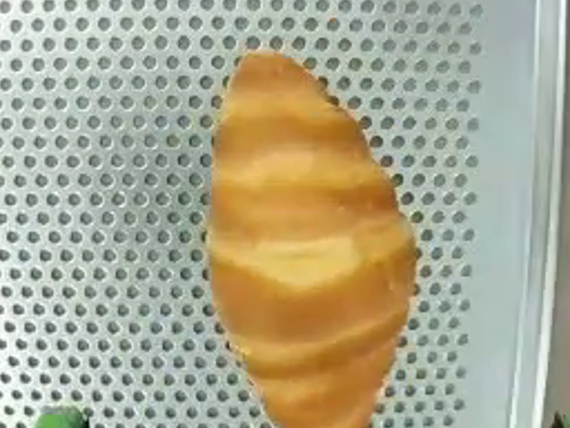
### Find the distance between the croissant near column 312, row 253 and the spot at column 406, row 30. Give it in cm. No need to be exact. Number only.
9

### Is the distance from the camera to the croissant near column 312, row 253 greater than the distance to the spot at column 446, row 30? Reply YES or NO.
NO.

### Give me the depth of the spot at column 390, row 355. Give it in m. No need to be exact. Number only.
0.27

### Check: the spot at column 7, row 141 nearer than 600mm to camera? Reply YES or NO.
YES.

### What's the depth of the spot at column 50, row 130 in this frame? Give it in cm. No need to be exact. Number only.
28

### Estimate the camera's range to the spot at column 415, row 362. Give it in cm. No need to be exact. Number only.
31

